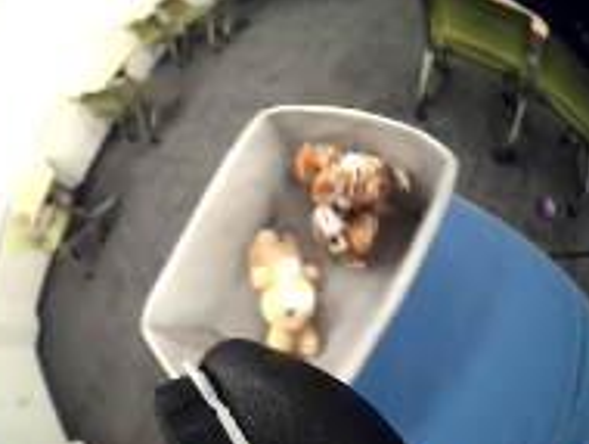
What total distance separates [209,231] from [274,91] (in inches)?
66.34

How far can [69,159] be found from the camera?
1.734m

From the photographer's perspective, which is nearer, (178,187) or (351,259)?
(351,259)

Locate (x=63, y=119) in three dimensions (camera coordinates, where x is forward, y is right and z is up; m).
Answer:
(1.561, -2.149, 1.164)

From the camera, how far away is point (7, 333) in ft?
3.690

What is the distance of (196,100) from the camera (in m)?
1.890

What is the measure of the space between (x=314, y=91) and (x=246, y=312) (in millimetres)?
1622

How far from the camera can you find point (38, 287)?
62.71 inches

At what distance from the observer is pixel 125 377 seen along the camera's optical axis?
1.102 metres

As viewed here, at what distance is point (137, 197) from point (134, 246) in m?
0.439

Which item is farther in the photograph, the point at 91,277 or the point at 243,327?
the point at 91,277

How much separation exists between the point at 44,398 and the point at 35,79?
10.755 feet

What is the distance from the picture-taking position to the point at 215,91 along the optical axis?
6.140 ft

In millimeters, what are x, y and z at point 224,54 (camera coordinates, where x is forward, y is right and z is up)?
(2091, -543, 1690)

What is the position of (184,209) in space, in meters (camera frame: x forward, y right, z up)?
(1.478, -0.710, 0.096)

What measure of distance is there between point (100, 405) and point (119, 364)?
42.9 cm

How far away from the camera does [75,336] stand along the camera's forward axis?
127.9cm

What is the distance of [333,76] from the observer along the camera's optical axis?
164.0cm

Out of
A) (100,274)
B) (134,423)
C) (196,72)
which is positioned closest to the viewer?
(134,423)

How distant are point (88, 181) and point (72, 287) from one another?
1.196 m

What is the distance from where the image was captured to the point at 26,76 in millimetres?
1090

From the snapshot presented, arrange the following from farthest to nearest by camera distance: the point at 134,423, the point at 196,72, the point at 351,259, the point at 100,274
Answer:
the point at 196,72
the point at 100,274
the point at 134,423
the point at 351,259

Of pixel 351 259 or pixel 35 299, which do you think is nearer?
pixel 351 259
